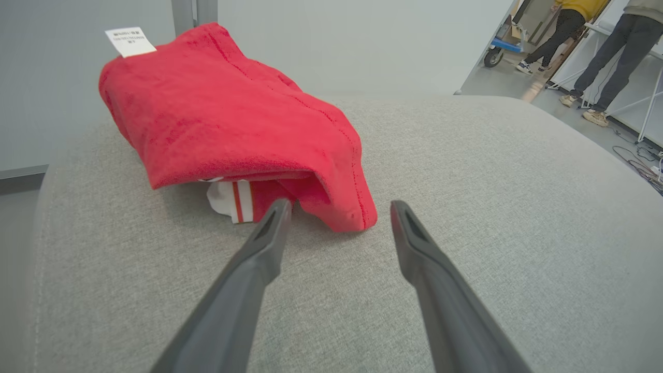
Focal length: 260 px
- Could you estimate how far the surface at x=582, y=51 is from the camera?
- In camera coordinates, the surface at x=582, y=51 has a depth of 247.5 centimeters.
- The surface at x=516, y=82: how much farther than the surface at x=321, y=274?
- The surface at x=516, y=82 sits deeper in the scene than the surface at x=321, y=274, by 246.3 centimeters.
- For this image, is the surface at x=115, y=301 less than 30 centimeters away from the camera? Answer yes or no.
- Yes
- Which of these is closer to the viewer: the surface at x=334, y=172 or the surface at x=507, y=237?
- Looking at the surface at x=334, y=172 and the surface at x=507, y=237, the camera sits closer to the surface at x=334, y=172.
